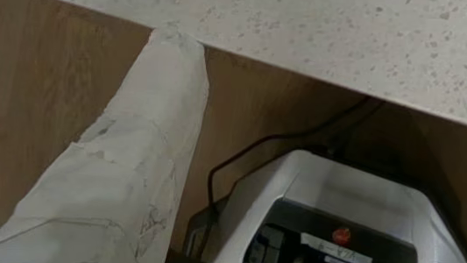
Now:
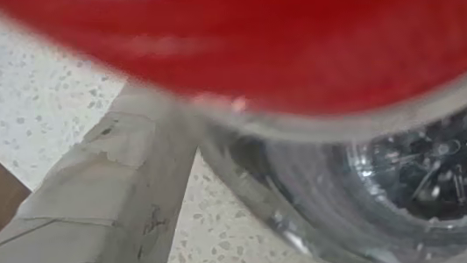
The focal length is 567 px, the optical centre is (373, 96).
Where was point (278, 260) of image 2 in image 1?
out of view
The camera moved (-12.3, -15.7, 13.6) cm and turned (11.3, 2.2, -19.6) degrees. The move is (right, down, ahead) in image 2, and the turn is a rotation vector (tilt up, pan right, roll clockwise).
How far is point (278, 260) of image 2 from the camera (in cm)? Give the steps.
In image 1: out of view, so can't triangulate
Depth ≈ 22.4 cm
